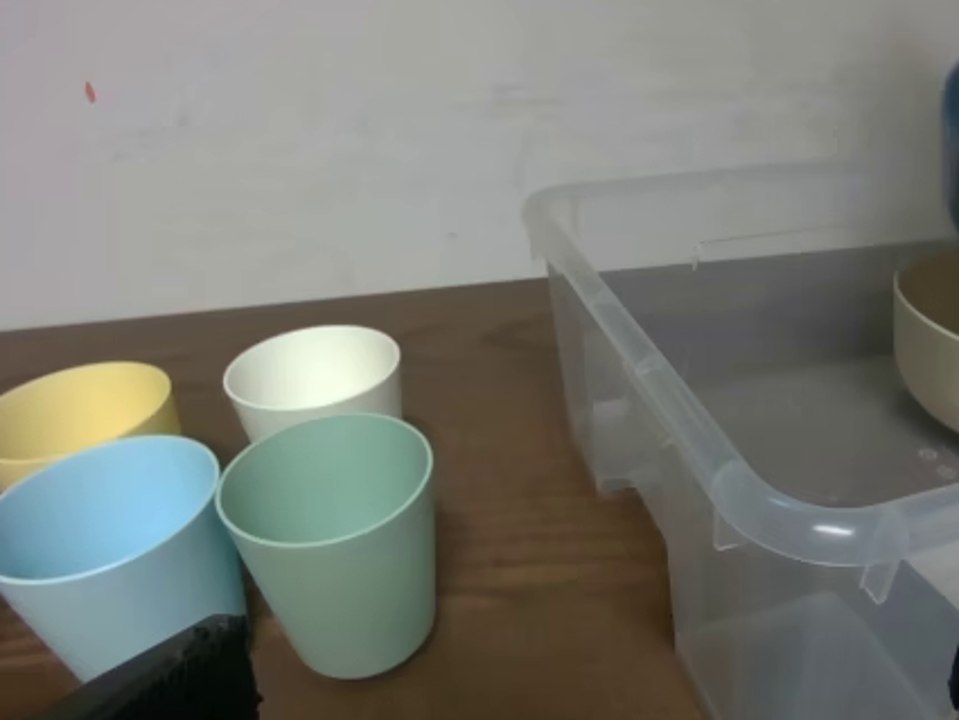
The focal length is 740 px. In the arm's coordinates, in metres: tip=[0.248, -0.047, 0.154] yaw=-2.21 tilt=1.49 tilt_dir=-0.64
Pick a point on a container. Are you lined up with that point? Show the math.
Container: pixel (847, 524)
Where the gripper would land if lowered vertically: below the image
Offset right in the image ≈ 0.059 m
Offset up in the image ≈ 0.060 m
Image right, in the arm's axes = (cos(yaw), sin(yaw)) = (cos(-2.21), sin(-2.21)) = (-0.597, -0.803)
Image up, in the arm's axes = (-sin(yaw), cos(yaw)) = (0.803, -0.597)
Move = offset right * image right + offset up * image up = 0.059 * (-0.597, -0.803) + 0.060 * (0.803, -0.597) = (0.013, -0.083) m
New position = tip + move = (0.248, -0.047) + (0.013, -0.083) = (0.261, -0.130) m
Length of the move = sqrt(0.013^2 + (-0.083)^2) = 0.084 m
Lined up (within 0.02 m)? 0.084 >= 0.02, so no
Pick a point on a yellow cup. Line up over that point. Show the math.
Yellow cup: pixel (95, 402)
Where the gripper would land if lowered vertically: below the image
Offset right in the image ≈ -0.227 m
Offset up in the image ≈ 0.220 m
Image right, in the arm's axes = (cos(yaw), sin(yaw)) = (cos(-2.21), sin(-2.21)) = (-0.597, -0.803)
Image up, in the arm's axes = (-sin(yaw), cos(yaw)) = (0.803, -0.597)
Move = offset right * image right + offset up * image up = -0.227 * (-0.597, -0.803) + 0.220 * (0.803, -0.597) = (0.312, 0.051) m
New position = tip + move = (0.248, -0.047) + (0.312, 0.051) = (0.560, 0.004) m
Length of the move = sqrt(0.312^2 + 0.051^2) = 0.316 m
Lined up already (within 0.02 m)? 0.316 >= 0.02, so no
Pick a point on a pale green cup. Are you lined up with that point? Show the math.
Pale green cup: pixel (326, 488)
Where the gripper would land if lowered vertically: below the image
Offset right in the image ≈ -0.110 m
Offset up in the image ≈ 0.178 m
Image right, in the arm's axes = (cos(yaw), sin(yaw)) = (cos(-2.21), sin(-2.21)) = (-0.597, -0.803)
Image up, in the arm's axes = (-sin(yaw), cos(yaw)) = (0.803, -0.597)
Move = offset right * image right + offset up * image up = -0.110 * (-0.597, -0.803) + 0.178 * (0.803, -0.597) = (0.209, -0.018) m
New position = tip + move = (0.248, -0.047) + (0.209, -0.018) = (0.457, -0.065) m
Length of the move = sqrt(0.209^2 + (-0.018)^2) = 0.210 m
Lined up (within 0.02 m)? 0.210 >= 0.02, so no
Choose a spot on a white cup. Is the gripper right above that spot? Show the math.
White cup: pixel (321, 373)
Where the gripper would land if lowered vertically: below the image
Offset right in the image ≈ -0.133 m
Offset up in the image ≈ 0.253 m
Image right, in the arm's axes = (cos(yaw), sin(yaw)) = (cos(-2.21), sin(-2.21)) = (-0.597, -0.803)
Image up, in the arm's axes = (-sin(yaw), cos(yaw)) = (0.803, -0.597)
Move = offset right * image right + offset up * image up = -0.133 * (-0.597, -0.803) + 0.253 * (0.803, -0.597) = (0.283, -0.044) m
New position = tip + move = (0.248, -0.047) + (0.283, -0.044) = (0.531, -0.091) m
Length of the move = sqrt(0.283^2 + (-0.044)^2) = 0.286 m
Lined up (within 0.02 m)? 0.286 >= 0.02, so no
